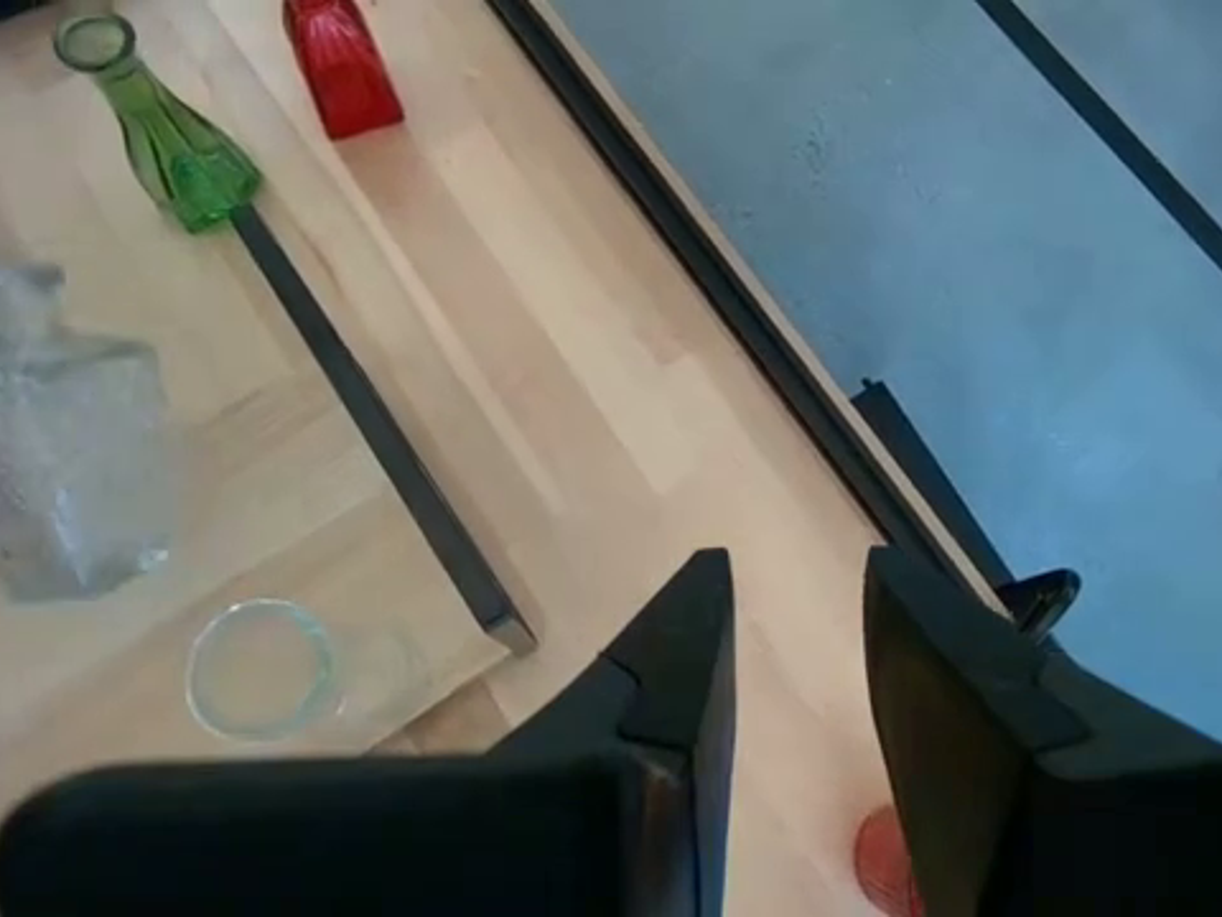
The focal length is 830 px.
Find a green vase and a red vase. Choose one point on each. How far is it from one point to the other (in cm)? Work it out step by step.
Green vase: at (194, 169), depth ≈ 49.7 cm
Red vase: at (337, 54), depth ≈ 49.4 cm
Difference across the image ≈ 11.1 cm
Depth difference = 49.7 − 49.4 = 0.3 cm
Distance = √(difference across the image² + depth difference²) = √(11.1² + 0.3²) = 11.1 cm
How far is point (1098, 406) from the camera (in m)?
1.524
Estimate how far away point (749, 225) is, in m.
1.550
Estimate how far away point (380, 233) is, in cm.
53.1
